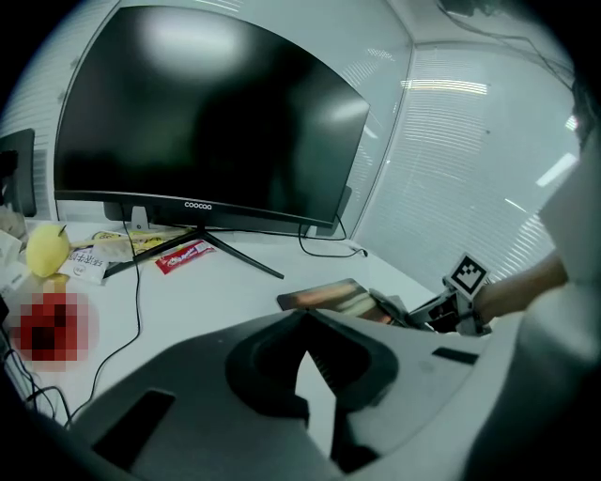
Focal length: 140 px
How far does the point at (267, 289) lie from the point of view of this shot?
24 cm.
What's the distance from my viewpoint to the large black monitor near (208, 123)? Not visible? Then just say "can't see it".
15 cm.
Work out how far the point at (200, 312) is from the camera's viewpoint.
16 cm.
